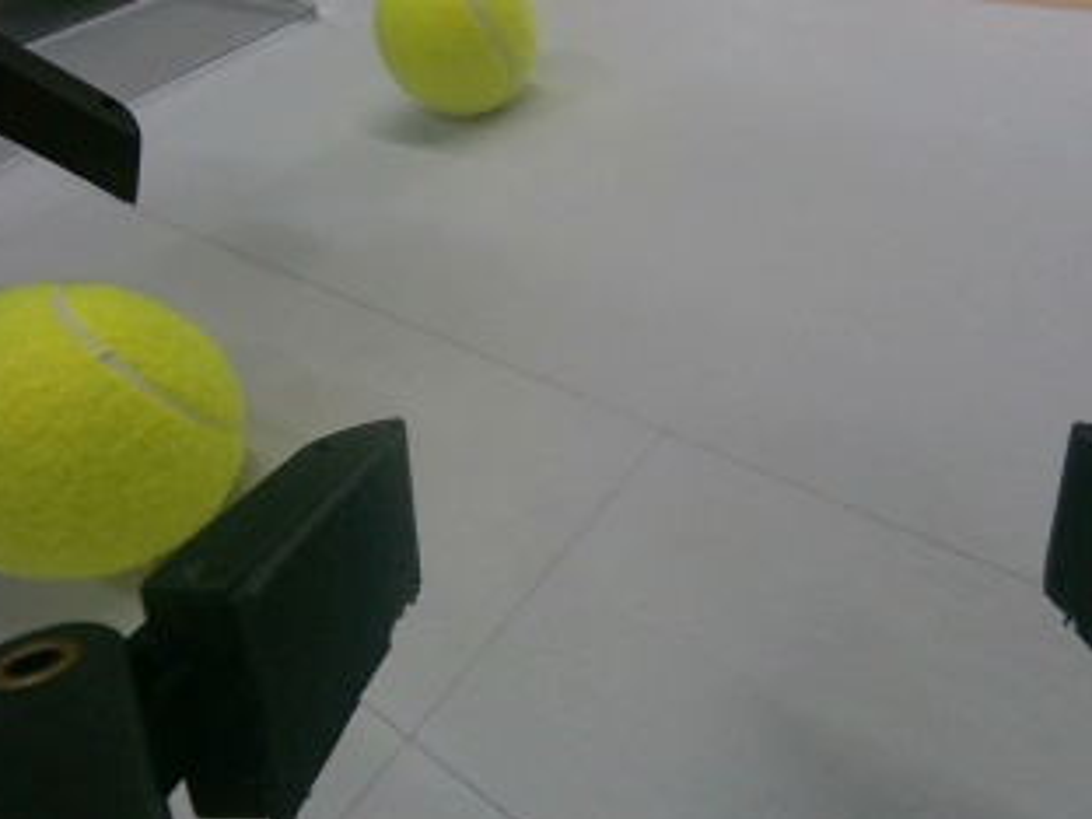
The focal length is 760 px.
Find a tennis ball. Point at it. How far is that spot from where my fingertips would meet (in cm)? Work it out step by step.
Where the fingertips would meet: pixel (720, 463), depth ≈ 11.2 cm
Tennis ball: pixel (82, 404), depth ≈ 15.1 cm
Ahead = object depth - fingertip depth = 15.1 - 11.2 = 3.9 cm
Right of the fingertips ≈ -12.4 cm
Down from the fingertips ≈ -1.0 cm
Distance = √(ahead² + right² + down²) = √(3.9² + (-12.4)² + (-1.0)²) = 13.0 cm
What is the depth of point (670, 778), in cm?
14.0
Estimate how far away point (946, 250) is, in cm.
23.6
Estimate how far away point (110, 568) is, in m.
0.161
